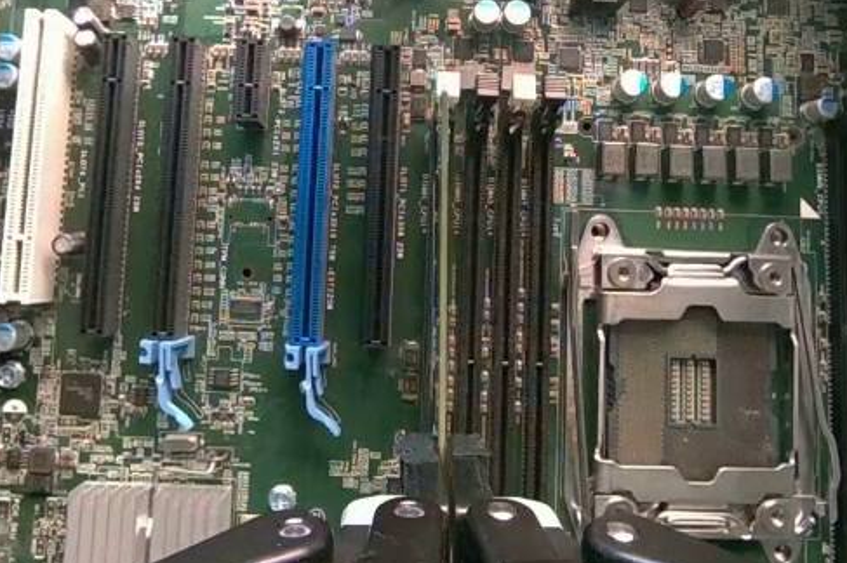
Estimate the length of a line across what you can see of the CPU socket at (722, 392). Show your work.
Actual size ≈ 7.6 cm
Endpoints: (570, 387), (821, 396)
Size in the image = sqrt((821 - 570)^2 + (396 - 387)^2) = 251 px
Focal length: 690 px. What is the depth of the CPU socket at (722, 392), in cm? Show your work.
Distance = focal length * actual size / size in the image = 690 * 7.6 / 251 = 20.9 cm
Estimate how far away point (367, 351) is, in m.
0.207
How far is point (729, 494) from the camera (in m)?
0.200
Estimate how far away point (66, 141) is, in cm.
21.0
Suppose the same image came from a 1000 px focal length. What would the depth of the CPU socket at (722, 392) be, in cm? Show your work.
Distance = focal length * actual size / size in the image = 1000 * 7.6 / 251 = 30.3 cm
